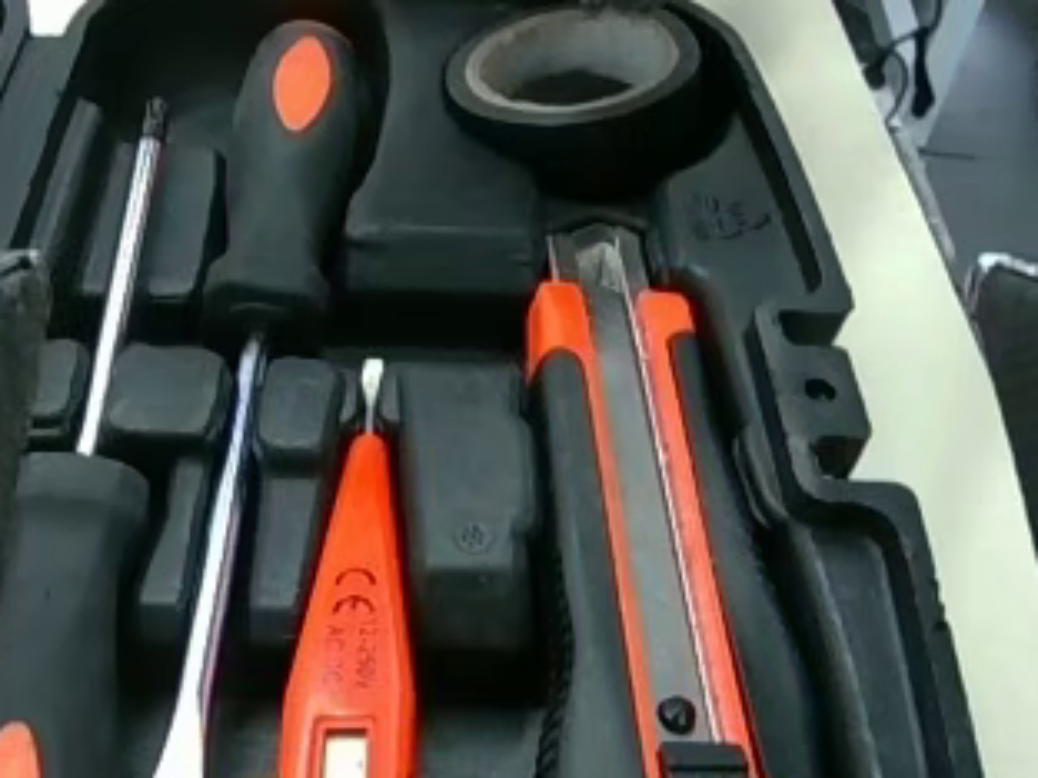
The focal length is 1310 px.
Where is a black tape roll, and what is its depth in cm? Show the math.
Location: (680, 131)
Endpoints: (474, 135), (700, 65)
Size in pixels = sqrt((700 - 474)**2 + (135 - 65)**2) = 237 px
Physical size ~ 4.8 cm
Depth = focal length * physical size / size in pixels = 1310 * 4.8 / 237 = 26.5 cm
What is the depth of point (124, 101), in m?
0.280
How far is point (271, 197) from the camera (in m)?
0.230
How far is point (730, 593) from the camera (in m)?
0.184
